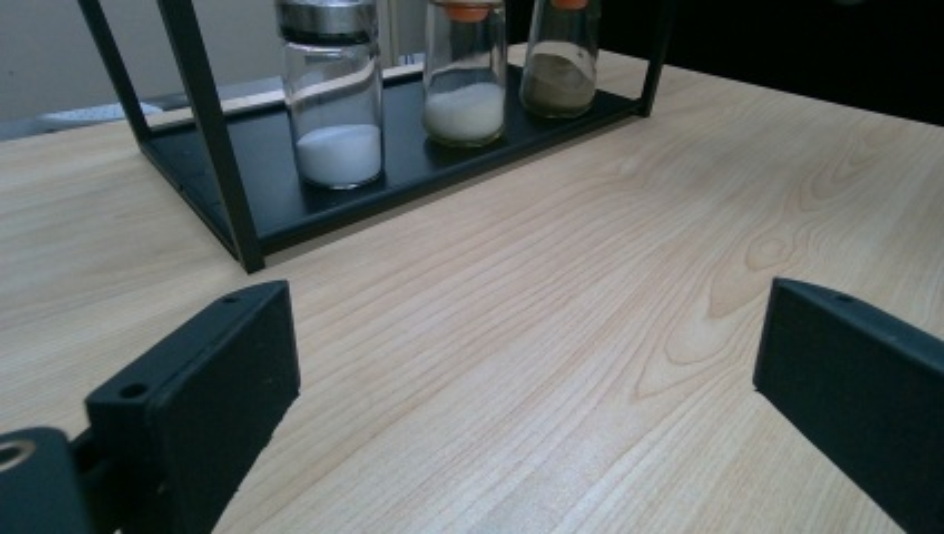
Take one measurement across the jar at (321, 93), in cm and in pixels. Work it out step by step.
Real size ≈ 5.7 cm
Edge pixels: (286, 97), (381, 87)
Size in the image = √((381 - 286)² + (97 - 87)²) = 96 px
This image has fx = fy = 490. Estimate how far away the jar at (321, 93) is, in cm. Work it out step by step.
Distance = focal length × real size / size in the image = 490 × 5.7 / 96 = 29.1 cm
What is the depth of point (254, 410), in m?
0.080
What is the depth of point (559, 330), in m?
0.233
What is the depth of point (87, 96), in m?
1.309
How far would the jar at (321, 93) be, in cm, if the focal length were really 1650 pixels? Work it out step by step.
Distance = focal length × real size / size in the image = 1650 × 5.7 / 96 = 98.0 cm
